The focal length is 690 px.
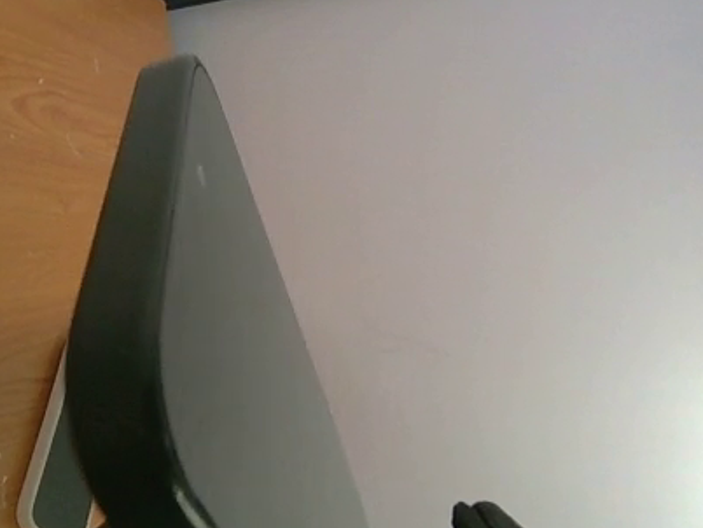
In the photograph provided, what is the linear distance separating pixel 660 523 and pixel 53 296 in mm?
738

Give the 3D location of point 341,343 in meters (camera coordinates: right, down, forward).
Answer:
(-0.014, 0.102, 0.872)

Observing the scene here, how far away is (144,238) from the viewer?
6.1 cm

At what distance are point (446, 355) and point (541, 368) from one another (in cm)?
11.4

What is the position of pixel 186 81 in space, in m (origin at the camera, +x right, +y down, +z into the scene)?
(-0.022, -0.025, 0.092)

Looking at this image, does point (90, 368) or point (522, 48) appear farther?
point (522, 48)

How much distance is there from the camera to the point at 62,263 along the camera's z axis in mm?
523

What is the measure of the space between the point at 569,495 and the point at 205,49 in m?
0.719

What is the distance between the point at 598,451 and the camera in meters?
0.839

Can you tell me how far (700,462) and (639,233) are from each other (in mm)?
280

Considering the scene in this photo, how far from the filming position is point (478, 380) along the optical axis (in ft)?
2.809

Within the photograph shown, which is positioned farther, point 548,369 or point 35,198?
point 548,369

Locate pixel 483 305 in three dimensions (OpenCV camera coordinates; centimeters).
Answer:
(16.0, 5.1, 85.3)

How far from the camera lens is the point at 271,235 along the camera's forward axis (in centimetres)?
87.2

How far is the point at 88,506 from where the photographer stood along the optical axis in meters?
0.494

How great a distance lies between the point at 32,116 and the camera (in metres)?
0.506

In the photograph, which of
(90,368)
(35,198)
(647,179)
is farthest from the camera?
(647,179)

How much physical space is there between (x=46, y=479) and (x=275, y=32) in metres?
0.616

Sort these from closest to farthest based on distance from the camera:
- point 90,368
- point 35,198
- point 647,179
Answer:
point 90,368, point 35,198, point 647,179

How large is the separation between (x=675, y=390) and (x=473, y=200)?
1.072ft

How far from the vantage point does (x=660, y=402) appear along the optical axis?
82.8 cm

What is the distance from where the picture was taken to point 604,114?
0.829m
